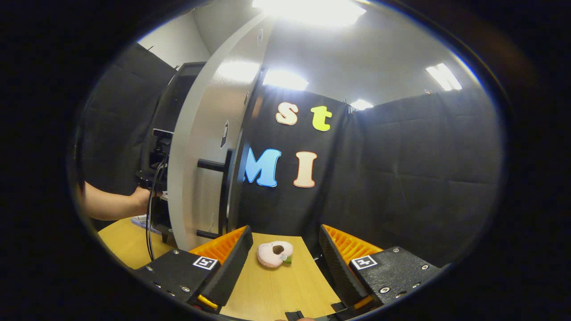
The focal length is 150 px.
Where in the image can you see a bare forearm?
(111, 203)

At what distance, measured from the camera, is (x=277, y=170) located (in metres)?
0.999

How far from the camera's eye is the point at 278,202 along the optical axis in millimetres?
975

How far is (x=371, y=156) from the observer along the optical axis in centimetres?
81.4

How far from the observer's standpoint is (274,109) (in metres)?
1.052

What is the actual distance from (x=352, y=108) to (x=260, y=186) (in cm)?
114.3

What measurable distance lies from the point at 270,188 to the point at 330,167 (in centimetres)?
49.7

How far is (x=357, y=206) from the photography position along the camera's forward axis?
79.1 cm

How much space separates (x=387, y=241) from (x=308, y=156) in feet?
2.787

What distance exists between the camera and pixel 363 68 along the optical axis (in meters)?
1.445

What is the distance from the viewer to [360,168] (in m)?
0.869

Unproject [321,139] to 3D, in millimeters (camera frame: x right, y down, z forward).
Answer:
(277, -216, 1092)

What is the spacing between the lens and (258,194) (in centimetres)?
95.1

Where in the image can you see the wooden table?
(285, 290)

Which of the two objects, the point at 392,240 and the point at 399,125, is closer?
the point at 392,240

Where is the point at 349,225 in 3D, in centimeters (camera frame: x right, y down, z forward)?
(41.2, 45.3, 78.2)

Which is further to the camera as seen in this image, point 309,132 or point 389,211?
point 309,132

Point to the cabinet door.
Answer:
(209, 147)

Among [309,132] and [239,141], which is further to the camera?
[309,132]

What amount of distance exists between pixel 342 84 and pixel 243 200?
6.396ft

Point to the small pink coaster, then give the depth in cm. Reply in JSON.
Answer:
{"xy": [274, 254], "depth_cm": 51.0}
